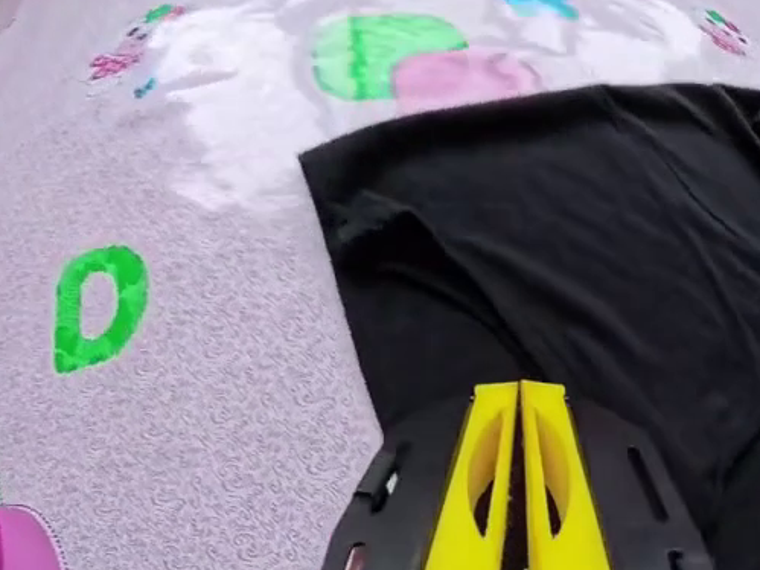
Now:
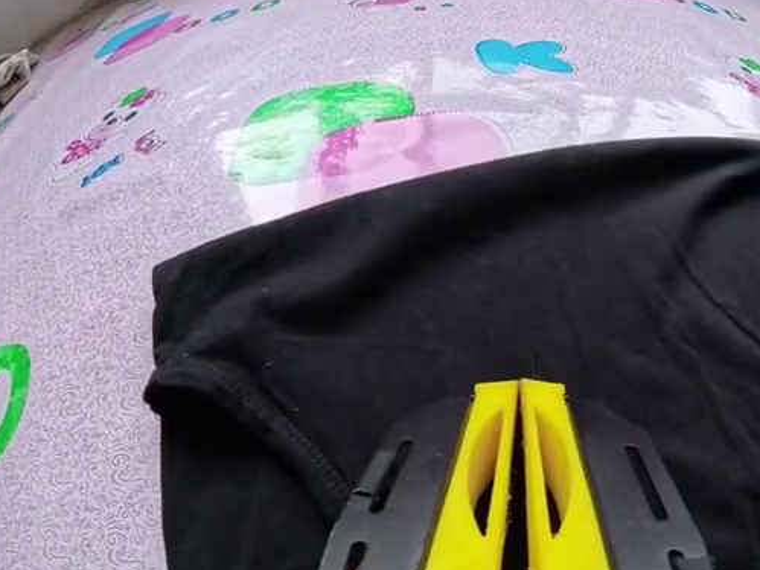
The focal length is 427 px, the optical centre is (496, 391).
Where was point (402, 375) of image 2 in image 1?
[515, 240]
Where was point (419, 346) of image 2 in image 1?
[521, 222]
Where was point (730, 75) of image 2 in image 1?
[697, 25]
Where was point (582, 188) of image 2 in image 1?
[605, 120]
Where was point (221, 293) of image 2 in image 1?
[363, 182]
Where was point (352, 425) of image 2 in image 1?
[489, 272]
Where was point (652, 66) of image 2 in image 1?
[637, 15]
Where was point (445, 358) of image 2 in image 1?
[539, 230]
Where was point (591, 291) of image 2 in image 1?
[619, 192]
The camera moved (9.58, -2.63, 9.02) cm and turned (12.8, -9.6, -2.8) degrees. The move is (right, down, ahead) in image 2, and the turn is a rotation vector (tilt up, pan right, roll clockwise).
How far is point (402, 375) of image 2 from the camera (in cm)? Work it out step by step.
Same point in image 1: (515, 240)
Lens distortion: small
With the camera's turn undone = (515, 240) rotated by (-12.8, 9.6, 2.8) degrees = (590, 342)
Shift in x = 590 - 402 = 188 px
Pixels from centre = 590 - 496 = 94 px
Depth = (focal length · move right - pixels from centre · move ahead) / shift = (427 · 9.58 - 94 · 9.02) / 188 = (4090.66 - 847.88) / 188 = 3242.78 / 188 = 17.2 cm
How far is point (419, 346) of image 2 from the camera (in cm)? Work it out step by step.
Same point in image 1: (521, 222)
Lens distortion: small
With the camera's turn undone = (521, 222) rotated by (-12.8, 9.6, 2.8) degrees = (596, 325)
Shift in x = 596 - 419 = 177 px
Pixels from centre = 596 - 496 = 100 px
Depth = (focal length · move right - pixels from centre · move ahead) / shift = (427 · 9.58 - 100 · 9.02) / 177 = (4090.66 - 902) / 177 = 3188.66 / 177 = 18.0 cm
